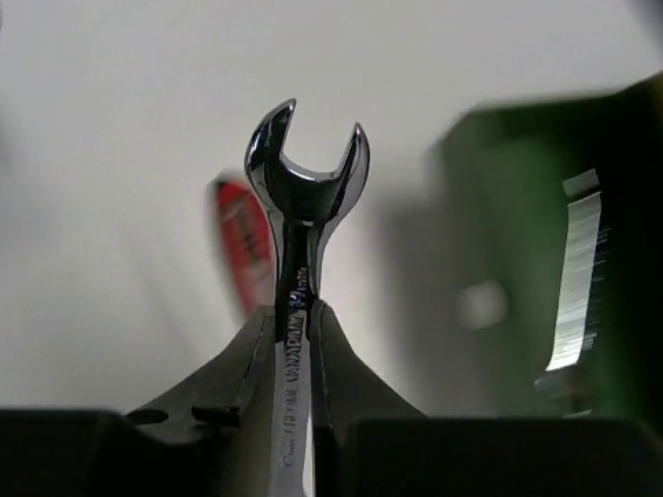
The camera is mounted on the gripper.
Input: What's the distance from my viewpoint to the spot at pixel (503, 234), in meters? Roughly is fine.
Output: That's 0.25 m.
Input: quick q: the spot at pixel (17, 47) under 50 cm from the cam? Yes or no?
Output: Yes
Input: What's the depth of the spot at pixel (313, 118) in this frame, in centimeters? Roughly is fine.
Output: 37 cm.
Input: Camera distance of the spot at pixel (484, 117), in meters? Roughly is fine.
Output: About 0.27 m.
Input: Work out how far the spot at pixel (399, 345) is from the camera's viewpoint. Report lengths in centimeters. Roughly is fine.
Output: 35 cm.
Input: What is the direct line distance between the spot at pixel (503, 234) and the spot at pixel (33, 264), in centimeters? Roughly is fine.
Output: Just about 27 cm.
